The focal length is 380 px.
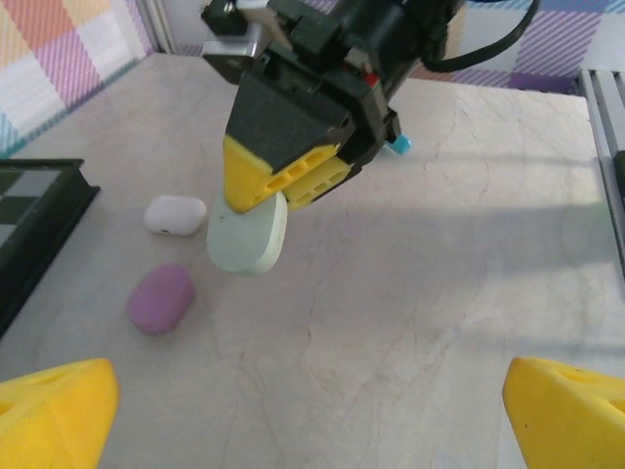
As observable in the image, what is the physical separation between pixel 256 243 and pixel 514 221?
0.28 metres

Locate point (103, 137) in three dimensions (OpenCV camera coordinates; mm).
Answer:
(-281, -136, 524)

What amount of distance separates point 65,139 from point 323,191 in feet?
1.51

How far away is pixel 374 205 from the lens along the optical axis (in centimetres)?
39.9

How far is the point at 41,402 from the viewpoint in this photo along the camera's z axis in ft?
0.22

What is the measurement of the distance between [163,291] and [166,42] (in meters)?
0.63

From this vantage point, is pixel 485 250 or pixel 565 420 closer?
pixel 565 420

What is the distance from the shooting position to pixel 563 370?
0.08 metres

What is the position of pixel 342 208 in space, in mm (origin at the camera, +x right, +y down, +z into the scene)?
(37, -28, 399)

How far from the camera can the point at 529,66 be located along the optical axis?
58.4 centimetres

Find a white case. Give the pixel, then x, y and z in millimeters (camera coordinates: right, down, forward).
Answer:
(176, 215), at (-130, -20, 381)

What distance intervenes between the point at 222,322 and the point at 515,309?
0.785 feet

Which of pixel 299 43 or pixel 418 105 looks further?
pixel 418 105

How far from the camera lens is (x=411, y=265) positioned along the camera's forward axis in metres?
0.34

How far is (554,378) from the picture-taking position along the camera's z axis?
2.94 inches

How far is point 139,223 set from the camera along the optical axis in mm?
404

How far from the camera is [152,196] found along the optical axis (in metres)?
0.43

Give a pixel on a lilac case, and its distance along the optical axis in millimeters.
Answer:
(161, 298), 306 millimeters
